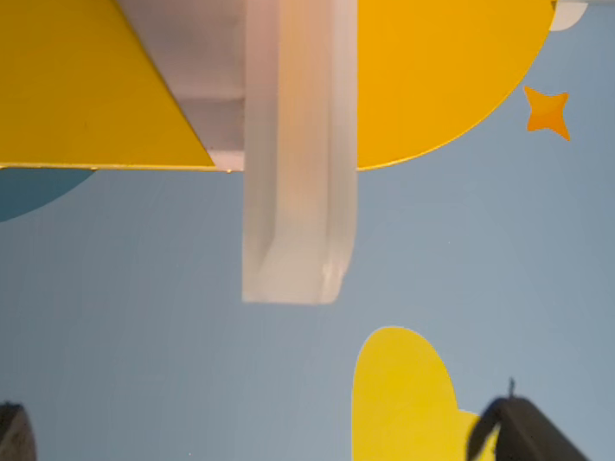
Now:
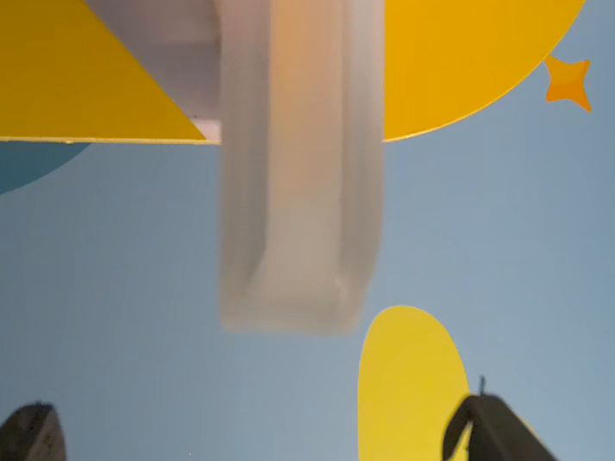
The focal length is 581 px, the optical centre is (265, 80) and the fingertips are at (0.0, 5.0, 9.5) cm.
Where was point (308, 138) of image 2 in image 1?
[305, 145]
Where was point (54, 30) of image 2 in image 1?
[93, 69]
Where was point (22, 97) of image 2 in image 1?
[54, 126]
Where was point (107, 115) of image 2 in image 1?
[132, 144]
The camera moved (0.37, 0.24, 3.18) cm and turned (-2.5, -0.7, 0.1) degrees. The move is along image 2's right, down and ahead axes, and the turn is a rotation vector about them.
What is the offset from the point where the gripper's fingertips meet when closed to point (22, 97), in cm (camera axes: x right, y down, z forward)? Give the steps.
In image 1: (54, 126)
Lens distortion: small
Without the rotation = (54, 126) rotated by (2.5, 0.7, -0.1) degrees = (63, 101)
Shift in x = 63 − 22 = 41 px
Pixels from centre = 63 − 265 = -202 px
Depth = (focal length × move right − pixels from centre × move ahead) ÷ shift = (581 × 0.37 − (-202) × 3.18) ÷ 41 = (214.97 − (-642.36)) ÷ 41 = 857.33 ÷ 41 = 20.9 cm
Right of the camera = (x − centre x) × depth ÷ focal length = (22 − 265) × 20.9 ÷ 581 = -8.7 cm
Down from the camera = (y − centre y) × depth ÷ focal length = (97 − 80) × 20.9 ÷ 581 = 0.6 cm
From the fingertips = (right, down, depth) − fingertips = (-8.7, 0.6, 20.9) − (0.0, 5.0, 9.5) = (-8.7, -4.4, 11.4) cm
Between the fingers? no
